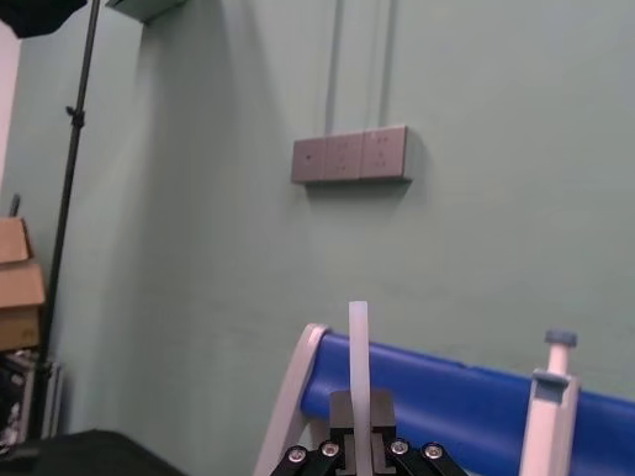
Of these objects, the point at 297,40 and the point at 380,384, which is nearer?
the point at 380,384

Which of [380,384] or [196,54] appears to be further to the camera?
[196,54]

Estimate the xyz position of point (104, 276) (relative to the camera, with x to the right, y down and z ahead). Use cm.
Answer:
(-66.9, 12.2, 153.7)

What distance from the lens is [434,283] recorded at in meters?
0.781

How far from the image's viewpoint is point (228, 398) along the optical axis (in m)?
1.084

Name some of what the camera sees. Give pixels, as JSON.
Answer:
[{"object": "stirring rod", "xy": [356, 347]}]

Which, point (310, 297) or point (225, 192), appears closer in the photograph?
point (310, 297)

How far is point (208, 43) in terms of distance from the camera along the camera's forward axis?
4.206 feet

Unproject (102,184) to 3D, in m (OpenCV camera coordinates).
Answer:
(-0.704, -0.177, 1.605)

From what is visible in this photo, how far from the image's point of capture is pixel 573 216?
651mm

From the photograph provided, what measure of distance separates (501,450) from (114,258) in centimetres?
141.2

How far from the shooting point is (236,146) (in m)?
1.160

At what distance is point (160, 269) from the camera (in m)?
1.324

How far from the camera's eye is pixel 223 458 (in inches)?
42.35

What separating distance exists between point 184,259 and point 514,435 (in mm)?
1058

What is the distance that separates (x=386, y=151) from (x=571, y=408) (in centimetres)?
60.7

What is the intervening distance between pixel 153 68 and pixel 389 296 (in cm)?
107.4

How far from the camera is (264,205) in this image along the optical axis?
3.513ft
